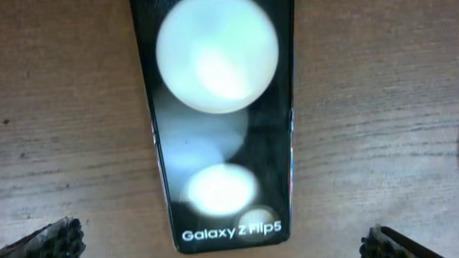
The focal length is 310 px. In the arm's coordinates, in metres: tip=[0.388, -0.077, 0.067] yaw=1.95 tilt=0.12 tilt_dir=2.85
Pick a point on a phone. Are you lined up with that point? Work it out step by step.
Phone: at (213, 6)
Going straight down, the gripper lands at: (218, 147)
Error right in the image: about -0.002 m
Error up in the image: about 0.069 m
Image right, in the arm's axes = (cos(yaw), sin(yaw)) = (cos(1.95), sin(1.95)) = (-0.370, 0.929)
Image up, in the arm's axes = (-sin(yaw), cos(yaw)) = (-0.929, -0.370)
Move = error right * image right + error up * image up = -0.002 * (-0.370, 0.929) + 0.069 * (-0.929, -0.370) = (-0.063, -0.027) m
Target = tip + move = (0.388, -0.077) + (-0.063, -0.027) = (0.325, -0.104) m
Distance to move = sqrt((-0.063)^2 + (-0.027)^2) = 0.069 m
Lined up (within 0.02 m)? 0.069 >= 0.02, so no
